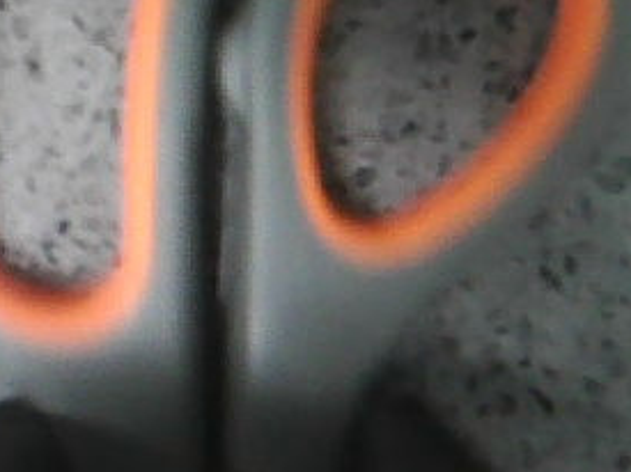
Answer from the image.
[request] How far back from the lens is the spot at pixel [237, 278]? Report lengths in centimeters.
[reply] 12 centimeters
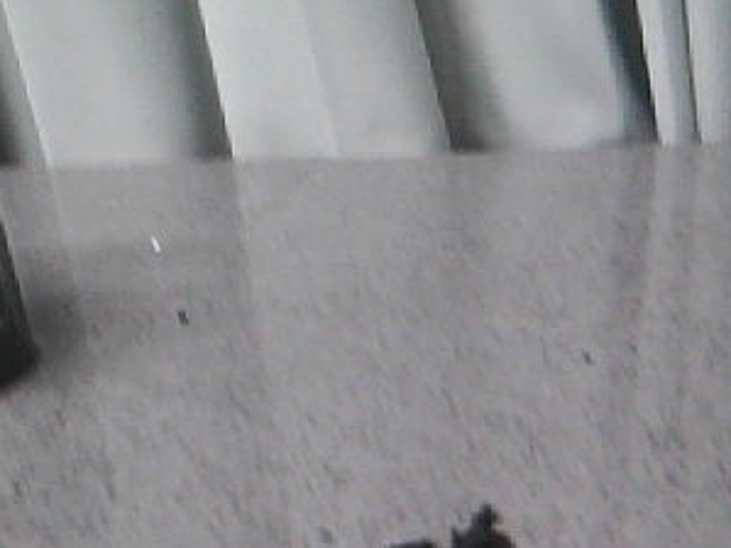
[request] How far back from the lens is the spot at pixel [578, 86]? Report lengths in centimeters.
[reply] 68 centimeters
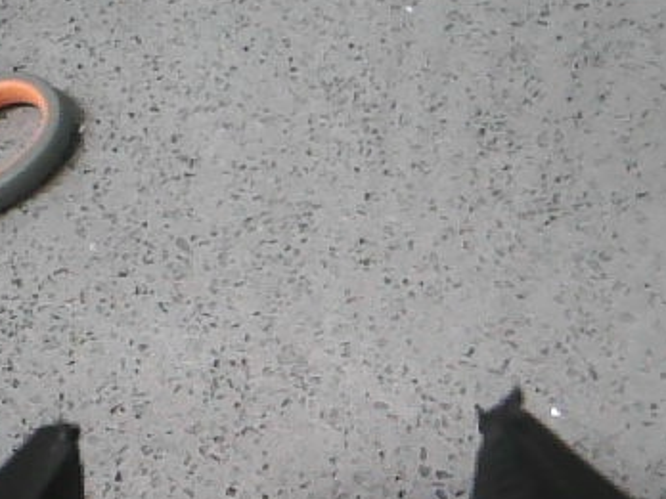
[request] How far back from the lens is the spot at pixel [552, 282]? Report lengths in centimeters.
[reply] 27 centimeters
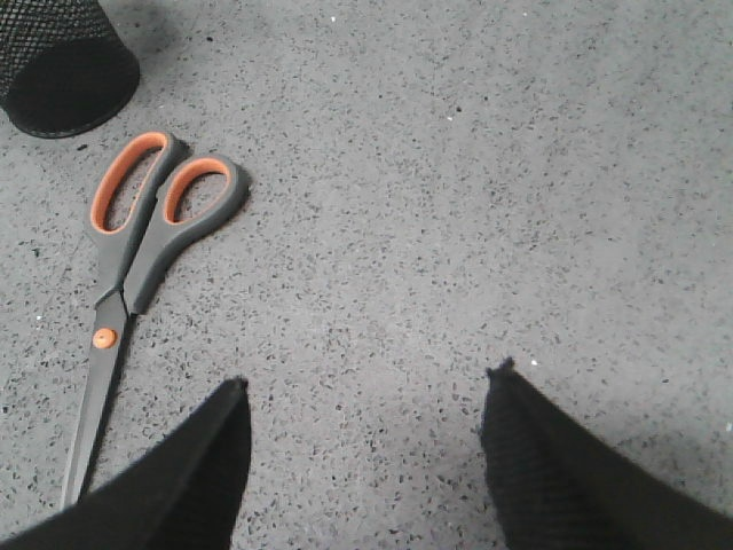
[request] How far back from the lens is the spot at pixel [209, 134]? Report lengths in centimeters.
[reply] 33 centimeters
